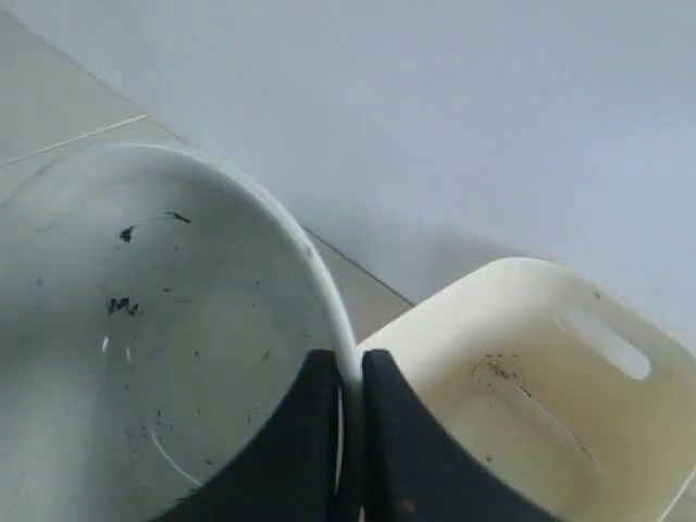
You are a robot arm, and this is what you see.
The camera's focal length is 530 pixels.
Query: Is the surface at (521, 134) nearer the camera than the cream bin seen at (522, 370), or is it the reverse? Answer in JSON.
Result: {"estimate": "surface at (521, 134)"}
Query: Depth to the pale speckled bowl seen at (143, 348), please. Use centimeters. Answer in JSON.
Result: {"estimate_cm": 16.1}
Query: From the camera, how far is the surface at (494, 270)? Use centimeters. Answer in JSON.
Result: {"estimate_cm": 41.9}
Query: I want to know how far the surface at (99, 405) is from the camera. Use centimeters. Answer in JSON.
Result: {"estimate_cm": 15.7}
